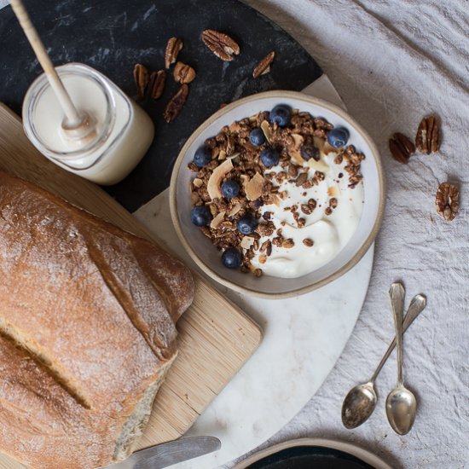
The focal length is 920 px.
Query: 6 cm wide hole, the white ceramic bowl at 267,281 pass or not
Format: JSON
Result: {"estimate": false}
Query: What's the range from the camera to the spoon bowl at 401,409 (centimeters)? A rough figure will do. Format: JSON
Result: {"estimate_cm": 72}
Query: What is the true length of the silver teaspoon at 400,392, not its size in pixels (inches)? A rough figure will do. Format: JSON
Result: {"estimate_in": 5}
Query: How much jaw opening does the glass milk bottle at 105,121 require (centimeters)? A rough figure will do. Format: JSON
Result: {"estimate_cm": 7}
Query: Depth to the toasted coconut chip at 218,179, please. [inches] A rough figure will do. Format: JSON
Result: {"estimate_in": 27}
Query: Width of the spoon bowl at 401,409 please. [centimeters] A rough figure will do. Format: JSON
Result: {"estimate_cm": 2}
